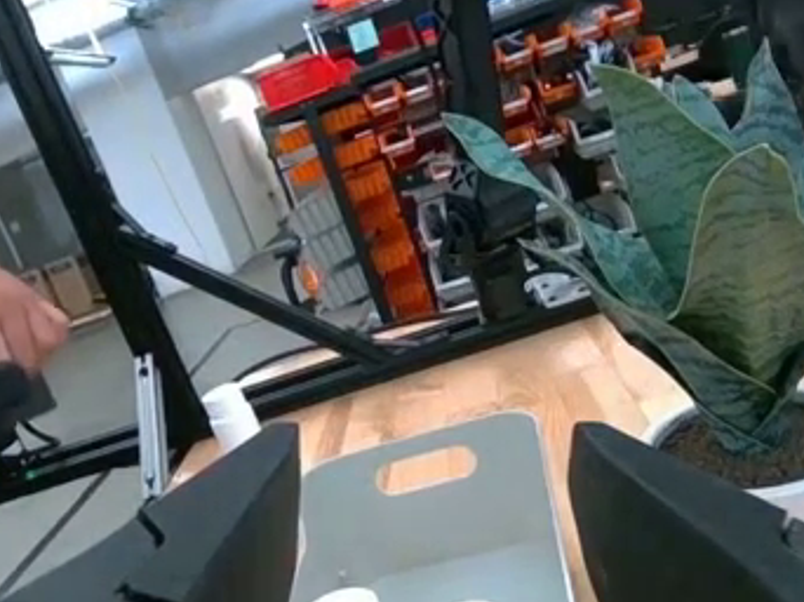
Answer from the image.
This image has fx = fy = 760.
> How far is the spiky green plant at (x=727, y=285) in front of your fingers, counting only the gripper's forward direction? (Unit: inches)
roughly 5.5 inches
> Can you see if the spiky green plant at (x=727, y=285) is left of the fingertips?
no
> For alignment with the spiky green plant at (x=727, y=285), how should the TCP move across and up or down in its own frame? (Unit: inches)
4.3 inches to the right; 0.8 inches down
